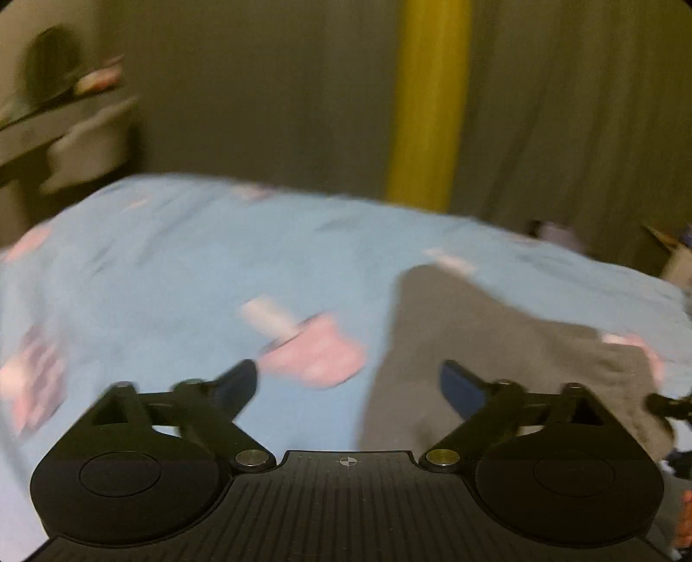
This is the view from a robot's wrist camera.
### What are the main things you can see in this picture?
A patterned sheet, grey-brown cloth, curtains and black gripper parts

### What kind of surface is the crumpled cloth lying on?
It is lying on a light blue sheet with pink patterned shapes, which looks like a bed.

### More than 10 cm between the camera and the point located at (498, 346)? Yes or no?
Yes

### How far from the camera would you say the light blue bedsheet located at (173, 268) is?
About 42.8 cm

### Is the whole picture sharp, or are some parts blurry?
The black gripper in front is fairly sharp, while the scene behind it is blurry.

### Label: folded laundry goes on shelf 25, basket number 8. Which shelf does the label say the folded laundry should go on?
Shelf 25

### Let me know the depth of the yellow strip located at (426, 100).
About 104.3 cm

